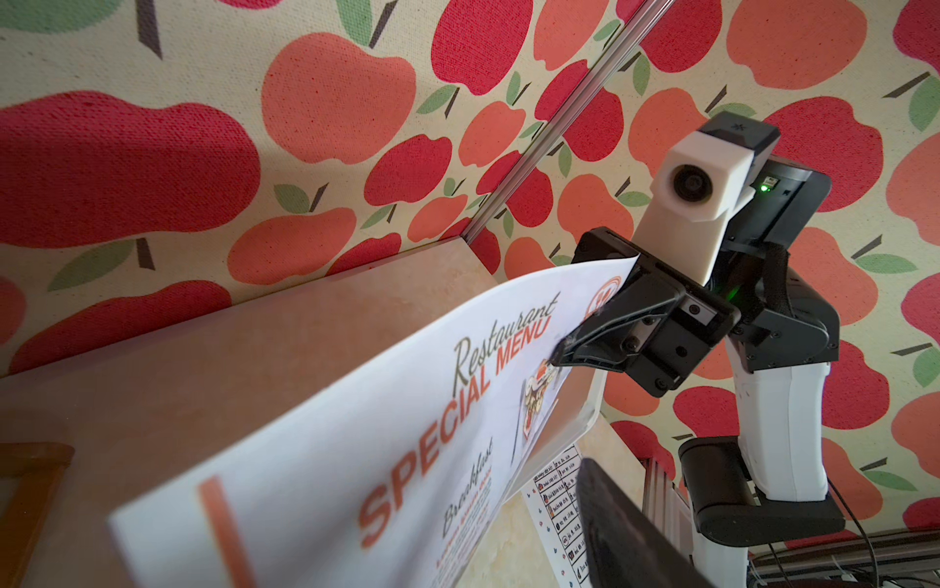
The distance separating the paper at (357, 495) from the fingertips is 4 cm.
